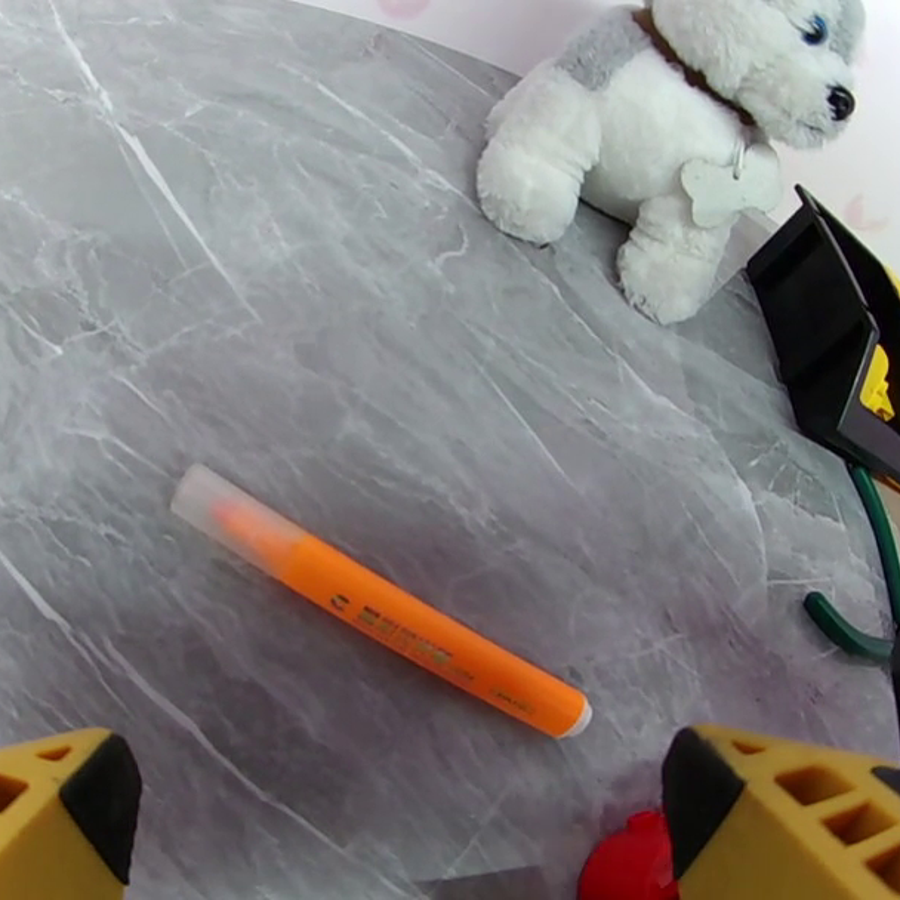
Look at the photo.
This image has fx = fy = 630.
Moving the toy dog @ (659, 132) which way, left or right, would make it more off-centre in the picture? right
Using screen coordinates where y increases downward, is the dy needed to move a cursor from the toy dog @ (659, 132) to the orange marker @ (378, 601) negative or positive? positive
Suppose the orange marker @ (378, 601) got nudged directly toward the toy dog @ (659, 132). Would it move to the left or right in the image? right
